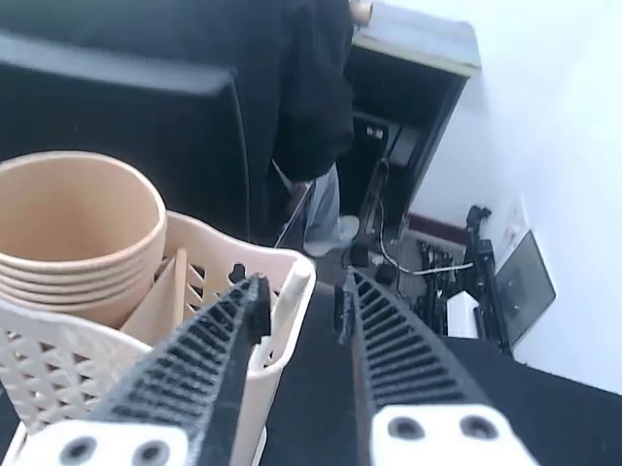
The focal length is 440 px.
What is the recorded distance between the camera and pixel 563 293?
0.746m

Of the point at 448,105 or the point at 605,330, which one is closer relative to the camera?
the point at 605,330

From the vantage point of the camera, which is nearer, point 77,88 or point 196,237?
point 196,237

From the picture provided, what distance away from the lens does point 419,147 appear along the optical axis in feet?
3.534

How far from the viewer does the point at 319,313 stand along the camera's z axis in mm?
407

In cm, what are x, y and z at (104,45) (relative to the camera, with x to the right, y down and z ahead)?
(-15.9, -14.4, 34.9)

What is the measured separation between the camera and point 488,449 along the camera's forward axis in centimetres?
7.3

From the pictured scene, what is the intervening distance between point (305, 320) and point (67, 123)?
256mm

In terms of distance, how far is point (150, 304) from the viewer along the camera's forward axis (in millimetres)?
217

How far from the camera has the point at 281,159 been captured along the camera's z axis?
1.829 feet

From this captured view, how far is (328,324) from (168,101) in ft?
0.759

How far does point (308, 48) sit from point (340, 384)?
33.1 centimetres

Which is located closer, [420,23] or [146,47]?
[146,47]

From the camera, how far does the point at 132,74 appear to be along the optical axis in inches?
12.93

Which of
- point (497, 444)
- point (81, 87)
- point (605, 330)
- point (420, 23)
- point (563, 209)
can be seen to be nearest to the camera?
point (497, 444)

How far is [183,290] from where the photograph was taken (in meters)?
0.242

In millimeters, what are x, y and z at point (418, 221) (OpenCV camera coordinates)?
(287, -13, 1121)

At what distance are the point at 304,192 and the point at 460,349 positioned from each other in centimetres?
31.7

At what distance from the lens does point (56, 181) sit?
21.3 centimetres

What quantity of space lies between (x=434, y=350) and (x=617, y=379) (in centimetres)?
64.3

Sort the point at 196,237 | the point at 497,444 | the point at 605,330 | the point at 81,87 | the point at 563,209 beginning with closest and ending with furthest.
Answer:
the point at 497,444, the point at 196,237, the point at 81,87, the point at 605,330, the point at 563,209

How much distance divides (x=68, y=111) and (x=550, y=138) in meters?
0.945

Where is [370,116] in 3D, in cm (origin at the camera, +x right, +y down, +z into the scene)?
(15.2, -26.0, 102.9)
